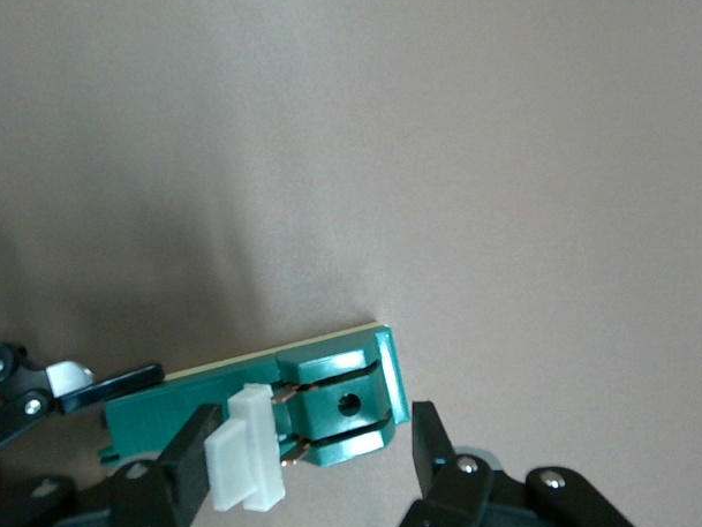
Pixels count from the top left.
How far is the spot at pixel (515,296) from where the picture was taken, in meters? about 0.239 m
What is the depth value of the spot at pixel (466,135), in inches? about 9.3 in
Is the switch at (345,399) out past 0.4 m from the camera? no
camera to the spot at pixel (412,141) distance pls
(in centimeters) about 22.9 cm
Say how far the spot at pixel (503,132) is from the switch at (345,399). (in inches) about 6.4 in
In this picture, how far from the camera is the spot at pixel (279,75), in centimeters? about 21.6 cm
